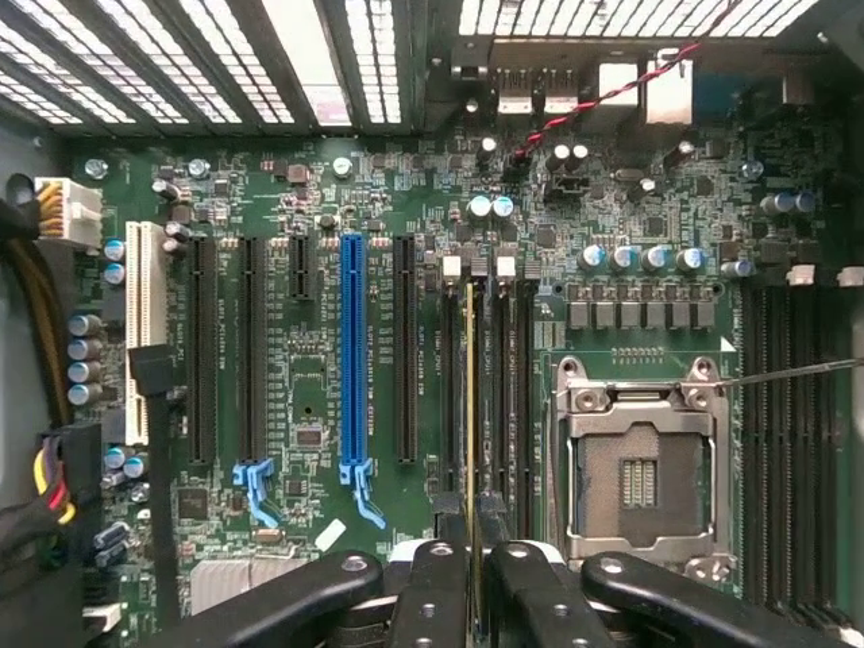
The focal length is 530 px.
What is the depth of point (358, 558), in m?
0.102
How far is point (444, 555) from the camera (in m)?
0.110
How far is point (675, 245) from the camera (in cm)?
22.0
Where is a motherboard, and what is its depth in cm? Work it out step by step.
Position in the image: (402, 323)
Edges: (78, 394), (782, 367)
Span in pixels = √((782 − 78)² + (394 − 367)²) = 705 px
True span ≈ 28.4 cm
Distance from the camera = focal length × true span ÷ span in pixels = 530 × 28.4 ÷ 705 = 21.4 cm
